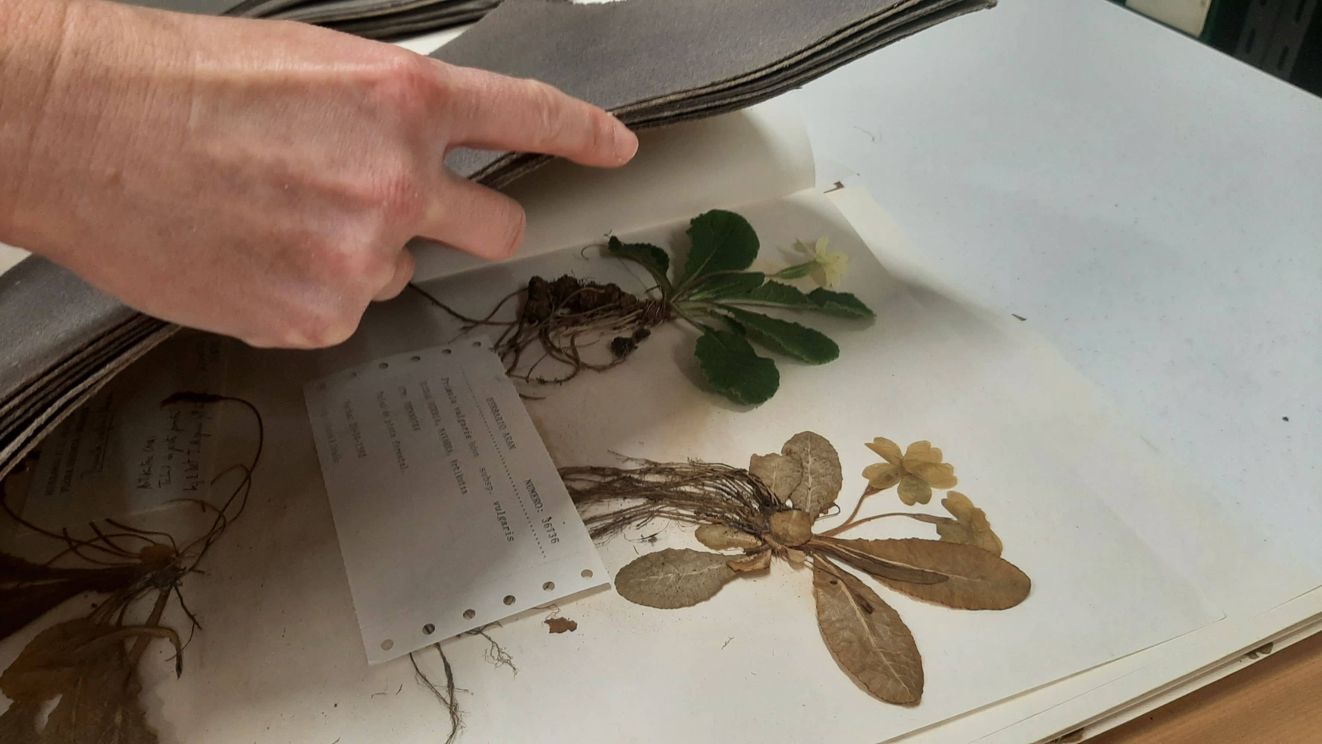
Compare the green pressed plant with the dried brown plant specimen @ (787, 535): which one is closer to the camera? the dried brown plant specimen
Of the green leaf @ (787, 336) and the dried brown leaf @ (960, 572), which sits deeper in the scene? the green leaf
Estimate depth: the white paper flap @ (442, 497). Round it. 33 centimetres
Depth reading at the spot at (882, 81)? Round it. 54 centimetres
Looking at this photo, would you say the spot at (44, 550) is nearer to the camera than the spot at (372, 248)? (yes/no) no
Less than 10 centimetres between the lens and the spot at (379, 506)? (yes/no) no
How far is the green pressed plant @ (685, 301) away from the white paper flap @ (442, 497)? Round it. 12 centimetres
